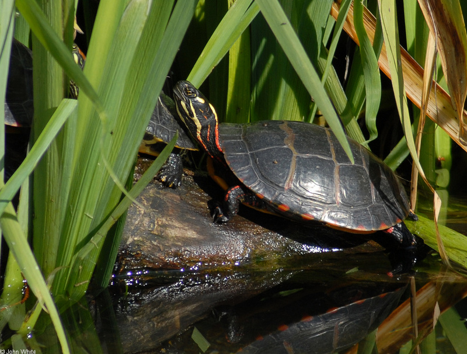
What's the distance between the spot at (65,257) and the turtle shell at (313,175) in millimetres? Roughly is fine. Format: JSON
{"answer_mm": 162}
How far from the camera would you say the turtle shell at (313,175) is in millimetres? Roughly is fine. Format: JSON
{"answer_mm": 347}
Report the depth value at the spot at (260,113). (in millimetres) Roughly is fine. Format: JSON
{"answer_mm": 389}
